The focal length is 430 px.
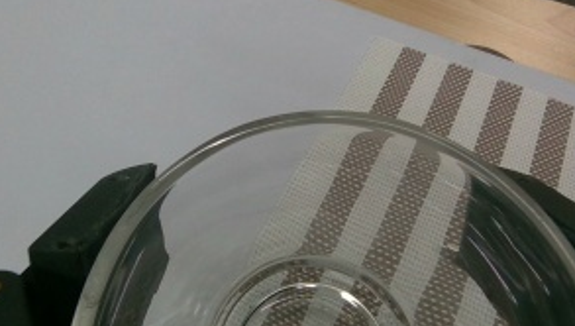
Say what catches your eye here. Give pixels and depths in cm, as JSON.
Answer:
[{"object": "brown-striped placemat", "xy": [550, 154], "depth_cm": 17.5}]

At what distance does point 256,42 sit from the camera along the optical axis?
206 millimetres

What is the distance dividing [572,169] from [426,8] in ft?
0.414

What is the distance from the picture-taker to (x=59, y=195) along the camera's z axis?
16.3cm

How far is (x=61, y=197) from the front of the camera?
16.3 centimetres

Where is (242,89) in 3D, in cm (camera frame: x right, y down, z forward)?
(-2.0, -3.3, 19.1)

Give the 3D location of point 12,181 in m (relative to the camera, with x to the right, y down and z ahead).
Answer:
(-0.109, 0.007, 0.166)

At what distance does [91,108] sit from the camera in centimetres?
18.4

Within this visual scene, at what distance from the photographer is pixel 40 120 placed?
18.1cm

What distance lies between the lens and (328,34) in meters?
0.210

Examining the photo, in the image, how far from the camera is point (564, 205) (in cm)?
7.5

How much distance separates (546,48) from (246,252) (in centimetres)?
20.7

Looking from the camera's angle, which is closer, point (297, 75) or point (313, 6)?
point (297, 75)

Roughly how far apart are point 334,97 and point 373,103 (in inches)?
0.68

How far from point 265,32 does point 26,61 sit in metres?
0.115

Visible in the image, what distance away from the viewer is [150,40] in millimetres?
206

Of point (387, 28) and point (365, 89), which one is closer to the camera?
point (365, 89)

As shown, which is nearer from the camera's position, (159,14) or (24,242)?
(24,242)
